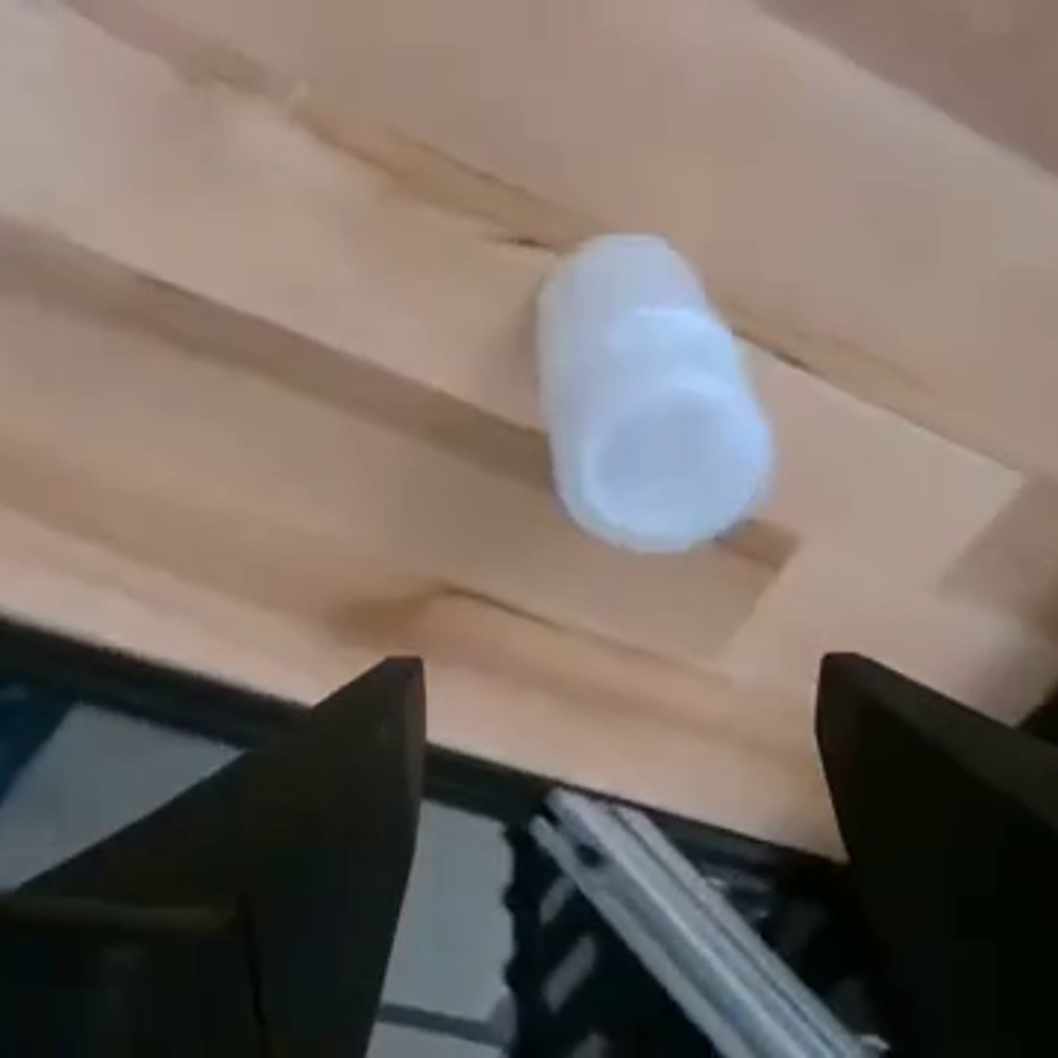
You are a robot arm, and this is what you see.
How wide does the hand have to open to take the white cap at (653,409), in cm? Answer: about 2.9 centimeters
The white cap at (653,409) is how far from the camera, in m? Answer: about 0.128 meters
